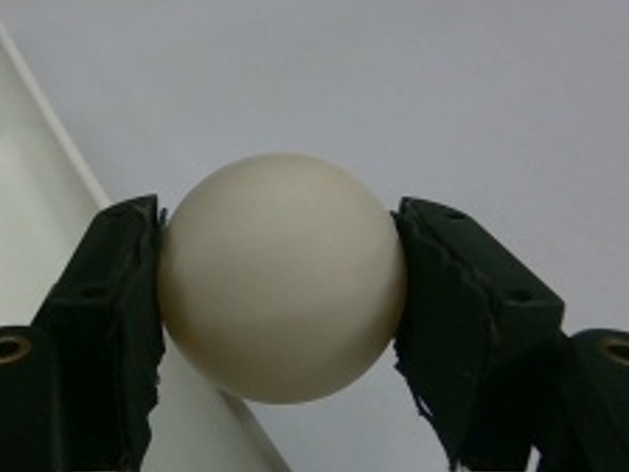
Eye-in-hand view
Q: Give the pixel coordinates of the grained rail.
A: I don't see any grained rail in this image.
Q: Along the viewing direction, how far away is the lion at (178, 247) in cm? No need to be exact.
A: I can't tell, because I don't see any lion.
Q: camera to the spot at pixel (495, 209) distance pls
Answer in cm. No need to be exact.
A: Around 27 cm.
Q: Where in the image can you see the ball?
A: (279, 276)
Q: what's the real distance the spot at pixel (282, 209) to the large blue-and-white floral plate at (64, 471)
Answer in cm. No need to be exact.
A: I can't find the large blue-and-white floral plate in this picture.
